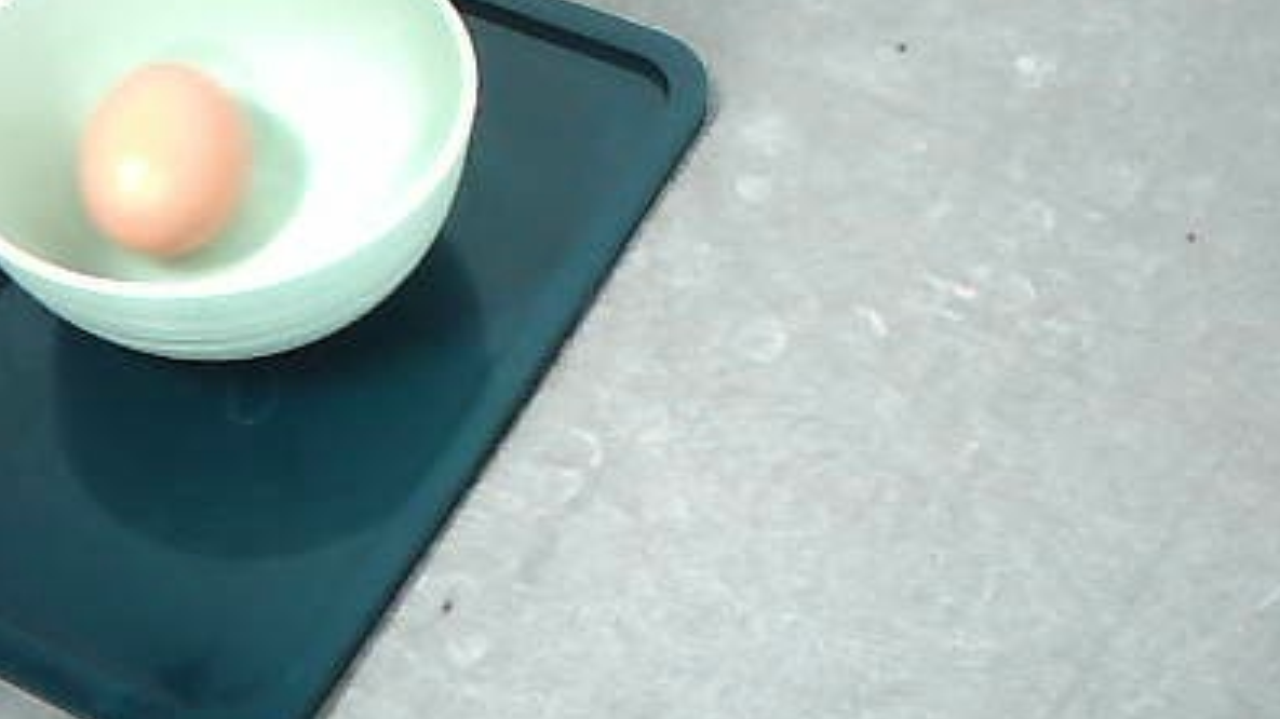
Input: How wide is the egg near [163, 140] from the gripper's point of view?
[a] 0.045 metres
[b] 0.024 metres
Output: a
